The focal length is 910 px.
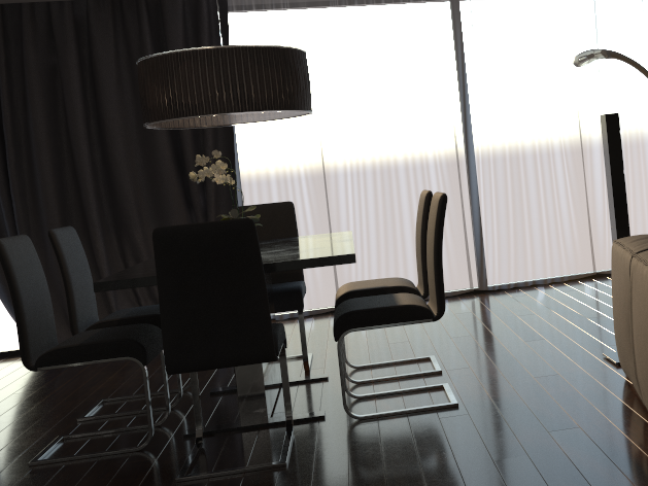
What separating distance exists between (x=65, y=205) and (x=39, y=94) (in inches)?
32.1

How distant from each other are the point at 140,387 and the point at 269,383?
1.31 metres

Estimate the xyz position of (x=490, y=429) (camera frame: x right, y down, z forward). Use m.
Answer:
(0.67, 0.76, 3.67)

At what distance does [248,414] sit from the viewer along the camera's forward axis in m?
4.24

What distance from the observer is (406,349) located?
5.56 metres

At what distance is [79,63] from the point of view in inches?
274

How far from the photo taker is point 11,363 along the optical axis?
6939 mm

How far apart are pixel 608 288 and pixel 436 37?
247cm

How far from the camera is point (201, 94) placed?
4179 mm

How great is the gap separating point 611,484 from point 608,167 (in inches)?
79.6

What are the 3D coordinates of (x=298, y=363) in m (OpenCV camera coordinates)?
(-0.14, 0.72, 5.56)

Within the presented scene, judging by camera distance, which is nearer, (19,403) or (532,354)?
(532,354)

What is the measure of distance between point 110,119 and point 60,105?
15.1 inches

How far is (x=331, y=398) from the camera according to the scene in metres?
4.58

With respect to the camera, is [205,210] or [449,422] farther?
[205,210]

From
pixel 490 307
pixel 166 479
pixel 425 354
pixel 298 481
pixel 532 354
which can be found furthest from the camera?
pixel 490 307

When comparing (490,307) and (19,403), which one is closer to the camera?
(19,403)

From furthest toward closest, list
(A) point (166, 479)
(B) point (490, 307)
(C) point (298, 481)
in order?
(B) point (490, 307) → (A) point (166, 479) → (C) point (298, 481)

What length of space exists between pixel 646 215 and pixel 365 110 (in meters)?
2.61

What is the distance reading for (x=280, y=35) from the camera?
283 inches

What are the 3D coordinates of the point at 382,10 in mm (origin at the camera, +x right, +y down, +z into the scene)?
(469, -1883, 7297)

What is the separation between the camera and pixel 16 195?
6.93m

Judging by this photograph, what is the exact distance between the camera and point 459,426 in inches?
149
